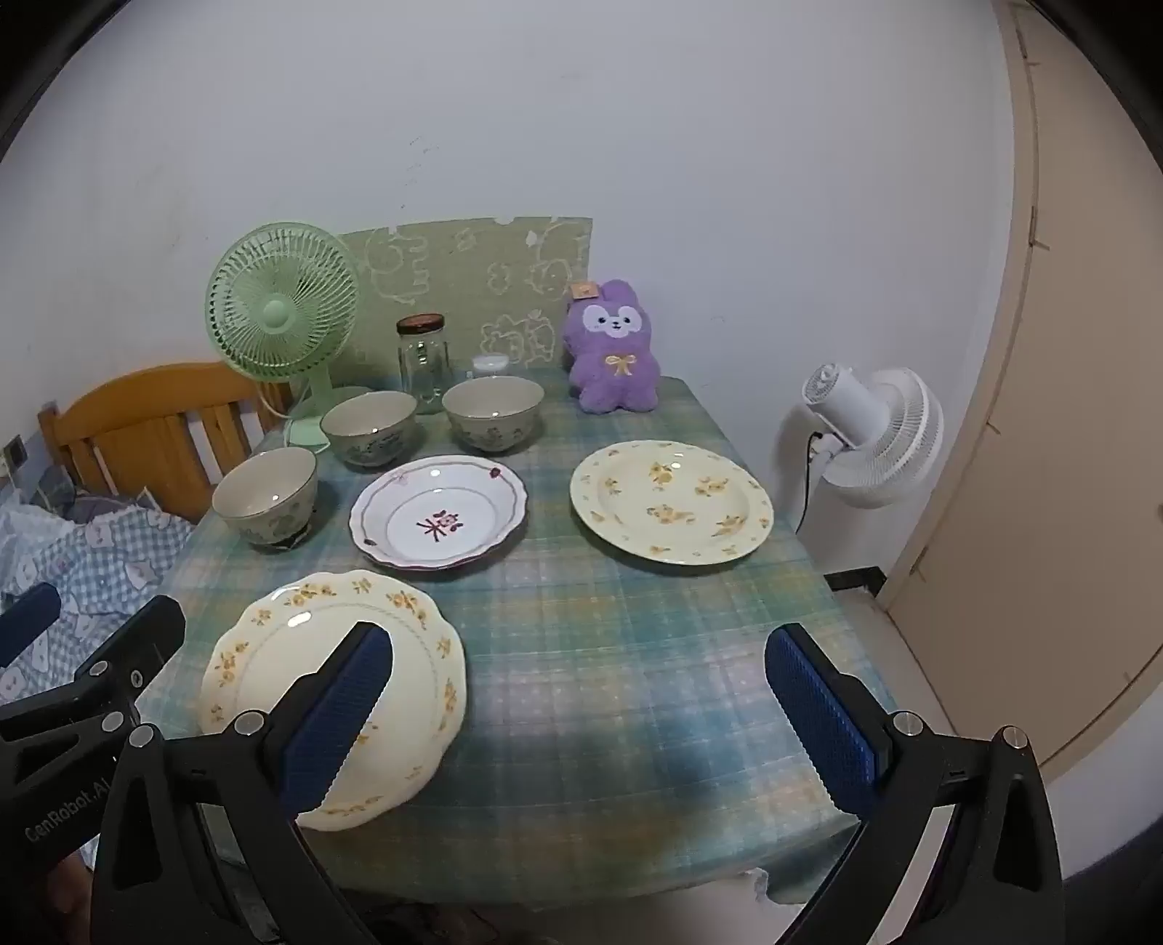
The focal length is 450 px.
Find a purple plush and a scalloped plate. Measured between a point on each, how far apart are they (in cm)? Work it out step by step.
Purple plush: at (616, 372), depth ~ 62.6 cm
Scalloped plate: at (676, 503), depth ~ 47.4 cm
Gap across the image ~ 19.3 cm
Depth gap = 62.6 - 47.4 = 15.2 cm
Distance = sqrt(gap across the image**2 + depth gap**2) = sqrt(19.3**2 + 15.2**2) = 24.6 cm
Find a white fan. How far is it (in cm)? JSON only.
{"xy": [882, 444], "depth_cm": 65.2}
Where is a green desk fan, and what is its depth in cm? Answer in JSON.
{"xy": [284, 290], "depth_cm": 40.6}
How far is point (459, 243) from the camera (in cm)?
61.4
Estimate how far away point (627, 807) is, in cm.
23.0
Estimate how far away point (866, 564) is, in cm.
124.9
